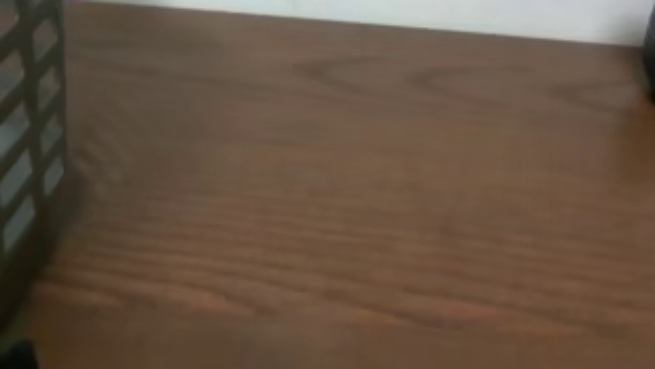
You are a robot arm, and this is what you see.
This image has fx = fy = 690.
Question: Kindly provide the distance between the spot at (592,289) and the spot at (329,276).
A) 5 inches B) 3 inches
Answer: A) 5 inches

Question: Kindly provide the distance between the spot at (448,274) and the spot at (641,261).
A) 2 inches B) 4 inches
Answer: B) 4 inches

Question: Kindly provide the distance between the spot at (98,117) and the spot at (251,90).
A) 3 inches B) 4 inches
Answer: B) 4 inches

